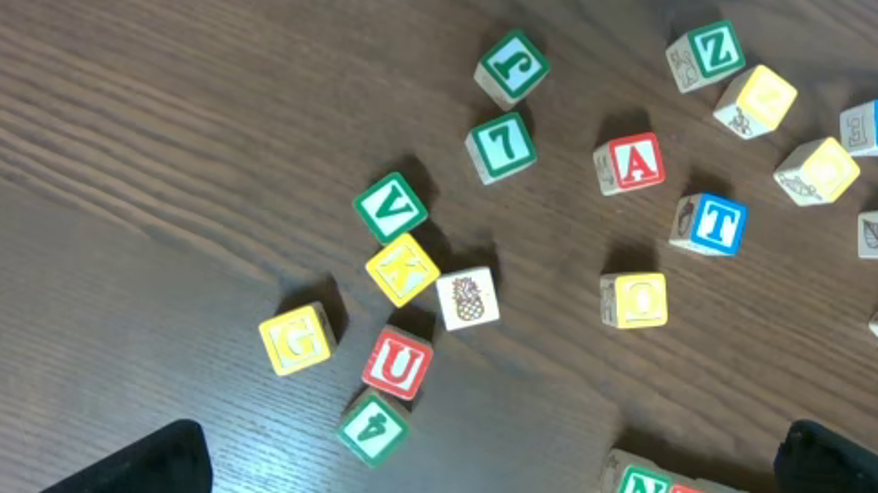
Looking at the picture, what's the actual width of the yellow cube at <296, 334>? Measure in centimetres.

3.5

Looking at the picture, what's the actual width of the yellow-topped cube at <760, 95>? Measure in centimetres.

3.8

Guess how far the yellow-faced cube at <401, 267> is from the lens. Measure in centimetres.

32.0

Compared to 7 cm, is the yellow-faced cube at <401, 267> wider? True or false?

False

depth from camera for the yellow cube at <296, 334>
Measure in centimetres.

31.2

How far away does the yellow-topped cube at <760, 95> sit from the point where this was shot? Measure in centimetres.

35.0

